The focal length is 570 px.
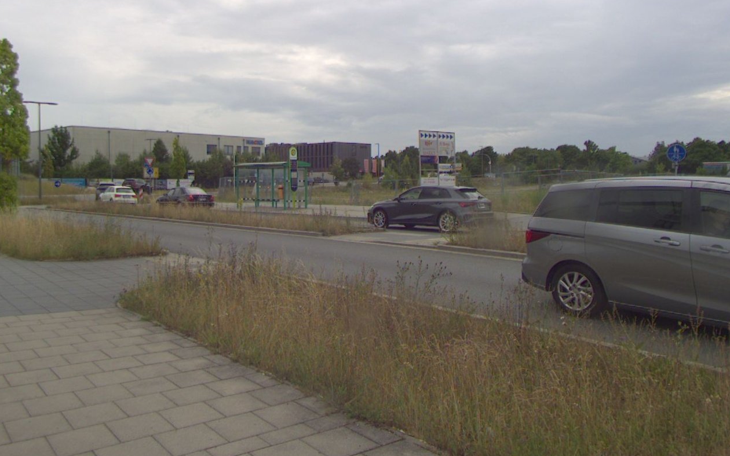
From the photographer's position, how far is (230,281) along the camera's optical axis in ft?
25.0

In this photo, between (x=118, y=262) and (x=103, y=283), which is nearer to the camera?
(x=103, y=283)

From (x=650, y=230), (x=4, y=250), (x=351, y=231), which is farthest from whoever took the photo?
(x=351, y=231)

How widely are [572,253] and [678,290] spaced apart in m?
1.14

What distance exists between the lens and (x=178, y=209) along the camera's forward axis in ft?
73.8

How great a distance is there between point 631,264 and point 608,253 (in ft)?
0.89

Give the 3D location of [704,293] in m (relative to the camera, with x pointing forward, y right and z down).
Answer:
(6.19, 3.33, 0.61)

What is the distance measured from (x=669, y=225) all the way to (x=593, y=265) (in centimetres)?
87

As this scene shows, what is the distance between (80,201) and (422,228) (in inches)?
886

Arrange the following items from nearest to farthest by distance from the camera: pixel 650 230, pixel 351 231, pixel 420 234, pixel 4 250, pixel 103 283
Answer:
pixel 650 230, pixel 103 283, pixel 4 250, pixel 420 234, pixel 351 231

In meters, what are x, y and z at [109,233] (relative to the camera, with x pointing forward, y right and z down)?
(12.27, -5.75, 0.14)

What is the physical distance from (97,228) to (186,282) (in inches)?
247

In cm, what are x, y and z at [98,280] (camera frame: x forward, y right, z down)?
(878, -428, 83)

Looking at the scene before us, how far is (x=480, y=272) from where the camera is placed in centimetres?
969

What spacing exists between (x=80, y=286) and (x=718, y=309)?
7.92 metres

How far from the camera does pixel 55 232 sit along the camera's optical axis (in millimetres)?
12958

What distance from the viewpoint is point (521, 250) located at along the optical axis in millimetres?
7612

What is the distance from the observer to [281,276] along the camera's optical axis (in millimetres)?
8616

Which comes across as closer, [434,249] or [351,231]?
[434,249]

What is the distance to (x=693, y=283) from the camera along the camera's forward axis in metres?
6.23

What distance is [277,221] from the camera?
17814mm

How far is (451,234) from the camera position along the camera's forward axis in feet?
44.1

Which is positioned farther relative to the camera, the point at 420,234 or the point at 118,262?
the point at 420,234
